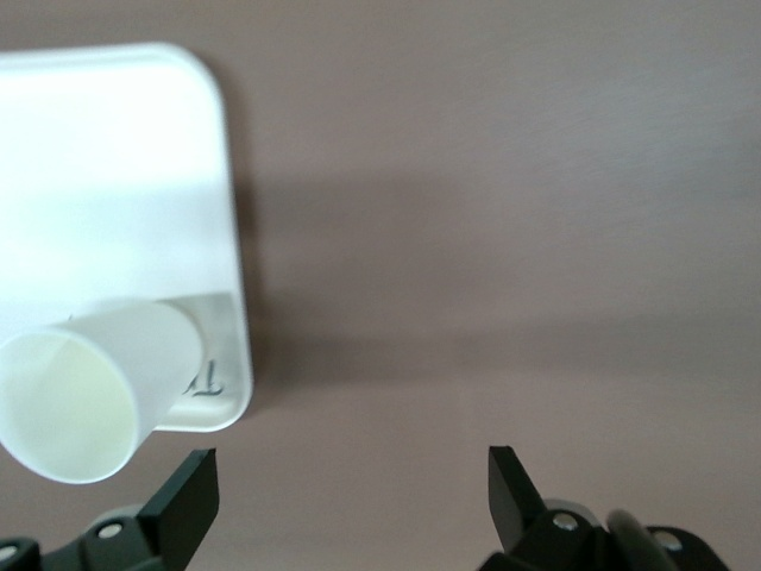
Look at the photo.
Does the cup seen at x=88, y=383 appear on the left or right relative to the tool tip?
Left.
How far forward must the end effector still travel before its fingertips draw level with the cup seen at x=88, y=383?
Approx. 3.3 in.
